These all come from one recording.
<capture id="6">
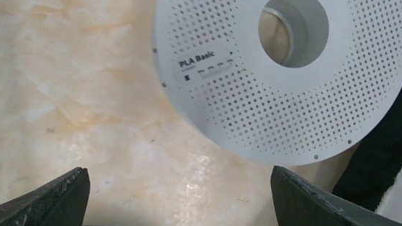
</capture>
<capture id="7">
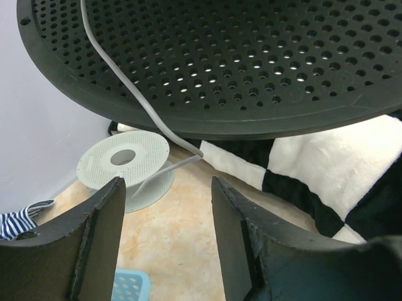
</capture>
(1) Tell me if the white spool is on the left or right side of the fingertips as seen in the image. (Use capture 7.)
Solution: left
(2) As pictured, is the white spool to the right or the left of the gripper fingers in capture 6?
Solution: right
